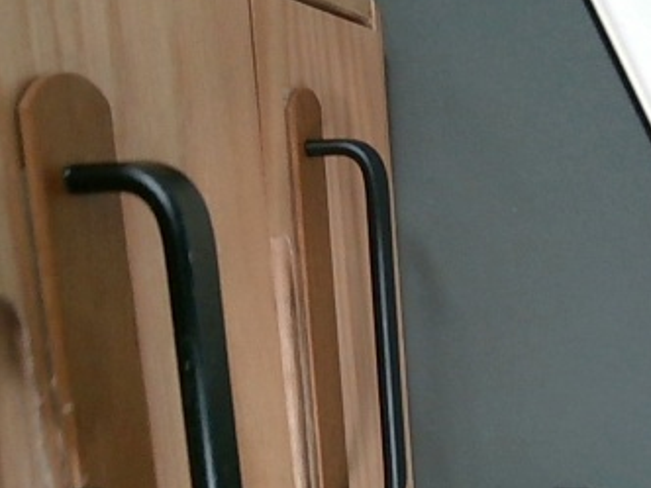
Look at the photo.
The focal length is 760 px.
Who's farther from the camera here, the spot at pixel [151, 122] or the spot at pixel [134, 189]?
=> spot at pixel [151, 122]
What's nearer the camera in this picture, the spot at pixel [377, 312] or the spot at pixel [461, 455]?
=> spot at pixel [377, 312]
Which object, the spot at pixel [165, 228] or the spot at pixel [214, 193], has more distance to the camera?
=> spot at pixel [214, 193]
